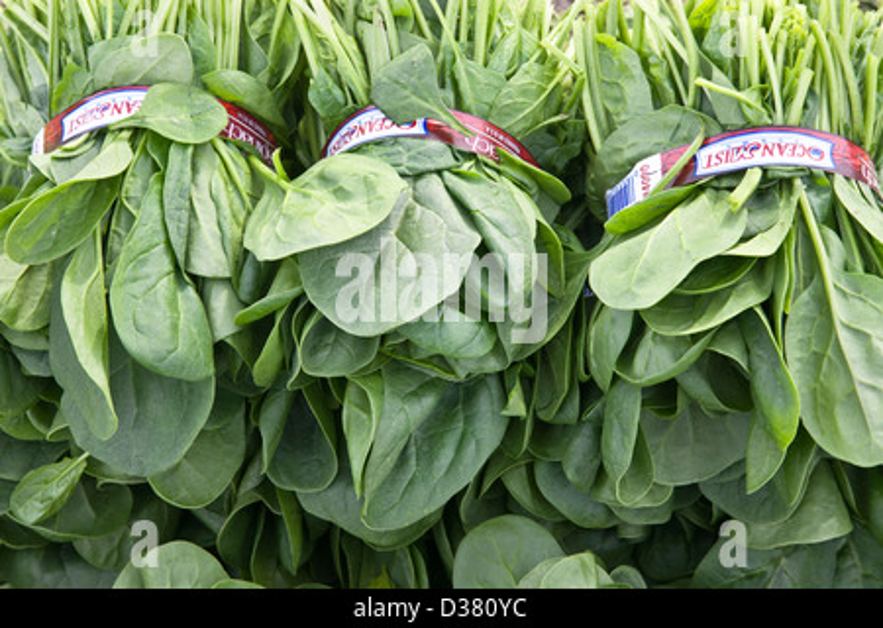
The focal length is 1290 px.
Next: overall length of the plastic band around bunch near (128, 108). 8.8 cm
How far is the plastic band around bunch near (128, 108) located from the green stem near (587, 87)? 18.7 cm
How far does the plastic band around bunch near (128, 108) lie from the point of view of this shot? 51.0 cm
